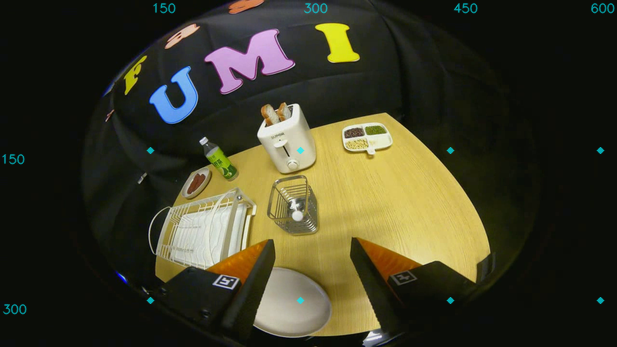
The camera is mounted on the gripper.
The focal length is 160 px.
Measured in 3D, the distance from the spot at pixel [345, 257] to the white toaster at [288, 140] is 33 centimeters.
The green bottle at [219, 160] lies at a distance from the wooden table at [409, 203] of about 60 centimeters.
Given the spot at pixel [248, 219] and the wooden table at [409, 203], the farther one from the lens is the spot at pixel [248, 219].
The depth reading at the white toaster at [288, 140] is 39 centimeters.
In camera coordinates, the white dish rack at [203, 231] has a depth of 41 centimeters.
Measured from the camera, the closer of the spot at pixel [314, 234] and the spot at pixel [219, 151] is the spot at pixel [314, 234].
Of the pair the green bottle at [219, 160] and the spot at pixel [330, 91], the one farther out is the spot at pixel [330, 91].
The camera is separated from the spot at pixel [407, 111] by 73 centimeters.
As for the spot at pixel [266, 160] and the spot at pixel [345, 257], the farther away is the spot at pixel [266, 160].
